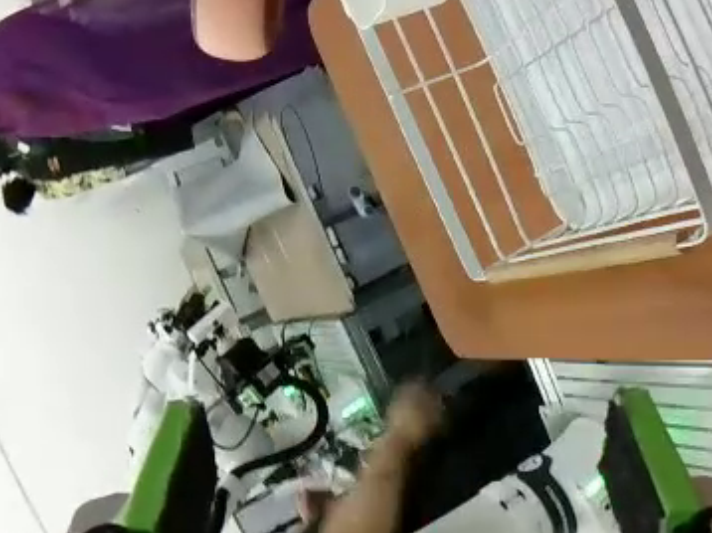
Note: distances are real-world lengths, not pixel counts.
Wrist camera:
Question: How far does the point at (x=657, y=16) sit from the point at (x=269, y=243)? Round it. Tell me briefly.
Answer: Roughly 79 inches.

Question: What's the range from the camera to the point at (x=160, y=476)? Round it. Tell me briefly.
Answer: Maybe 5 inches.

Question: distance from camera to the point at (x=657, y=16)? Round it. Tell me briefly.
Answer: I'd say 20 inches.

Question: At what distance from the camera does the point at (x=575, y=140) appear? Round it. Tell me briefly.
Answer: It's 26 inches away.

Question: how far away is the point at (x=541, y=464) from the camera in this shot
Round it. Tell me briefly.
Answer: That's 36 inches.

